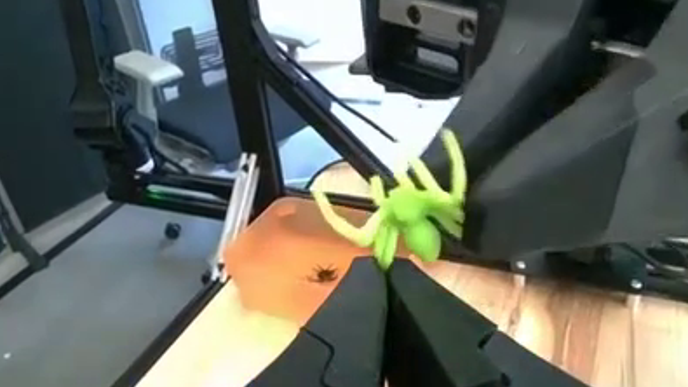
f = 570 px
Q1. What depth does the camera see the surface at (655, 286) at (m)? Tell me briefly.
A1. 0.552 m, roughly.

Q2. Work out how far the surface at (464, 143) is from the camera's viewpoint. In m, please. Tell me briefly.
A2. 0.105 m or so.

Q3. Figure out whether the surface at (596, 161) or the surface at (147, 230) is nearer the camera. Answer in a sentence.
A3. The nearer one is the surface at (596, 161).

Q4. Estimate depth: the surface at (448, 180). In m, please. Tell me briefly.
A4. About 0.103 m from the camera.

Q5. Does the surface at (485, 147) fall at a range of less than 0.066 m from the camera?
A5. no

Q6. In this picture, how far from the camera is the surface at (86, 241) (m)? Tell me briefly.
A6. Roughly 2.274 m.

